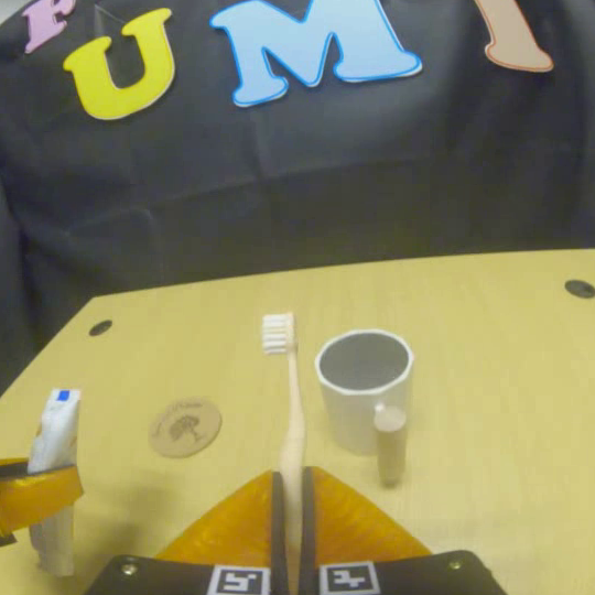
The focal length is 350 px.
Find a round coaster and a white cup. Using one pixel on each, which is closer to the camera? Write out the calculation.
Round coaster: pixel (187, 424), depth ≈ 37.0 cm
White cup: pixel (364, 361), depth ≈ 31.5 cm
Depths: 31.5 < 37.0
Closer to the camera: white cup
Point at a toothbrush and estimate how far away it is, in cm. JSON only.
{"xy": [276, 334], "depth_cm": 19.0}
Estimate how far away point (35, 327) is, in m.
0.890
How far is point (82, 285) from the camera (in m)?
0.920
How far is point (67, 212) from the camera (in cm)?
76.9
